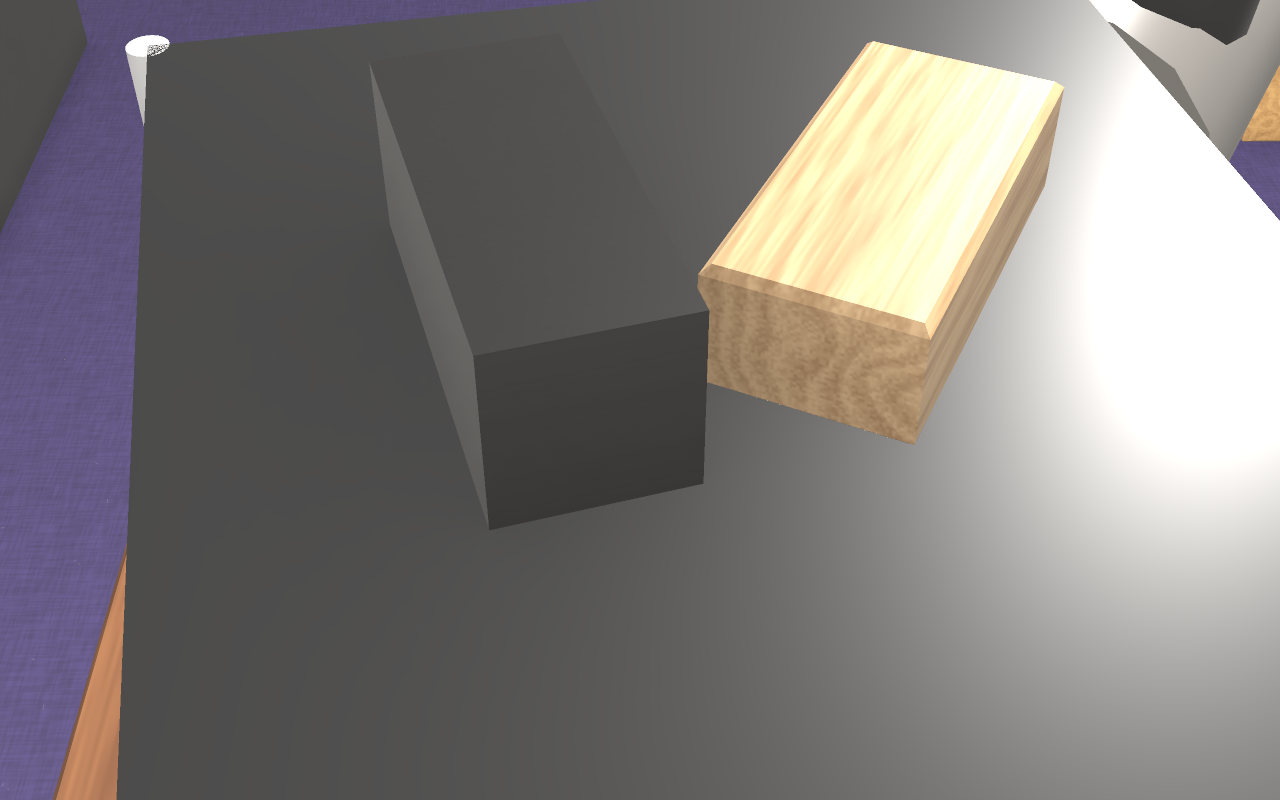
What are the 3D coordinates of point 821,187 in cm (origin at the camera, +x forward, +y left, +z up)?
(24.6, -2.8, 3.2)

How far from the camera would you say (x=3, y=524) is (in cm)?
155.7

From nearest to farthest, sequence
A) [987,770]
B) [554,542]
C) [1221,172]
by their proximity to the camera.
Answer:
[987,770] < [554,542] < [1221,172]

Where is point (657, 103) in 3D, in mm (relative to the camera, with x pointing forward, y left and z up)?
(307, -3, 56)

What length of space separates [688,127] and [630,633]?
0.401ft

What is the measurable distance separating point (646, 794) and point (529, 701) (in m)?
0.020

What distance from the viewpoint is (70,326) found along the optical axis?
1783 millimetres

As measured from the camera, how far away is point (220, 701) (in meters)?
0.202

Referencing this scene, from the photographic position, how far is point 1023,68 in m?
0.317

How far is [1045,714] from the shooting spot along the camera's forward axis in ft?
0.657

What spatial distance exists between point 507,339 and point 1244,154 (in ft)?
6.596

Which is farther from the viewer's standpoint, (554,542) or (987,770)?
(554,542)

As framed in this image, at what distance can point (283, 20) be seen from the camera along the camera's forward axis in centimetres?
229.7

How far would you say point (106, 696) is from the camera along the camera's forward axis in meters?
0.550

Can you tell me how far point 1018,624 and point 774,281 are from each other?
0.058 metres

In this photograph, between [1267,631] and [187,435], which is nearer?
[1267,631]

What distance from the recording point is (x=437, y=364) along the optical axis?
24.7 cm
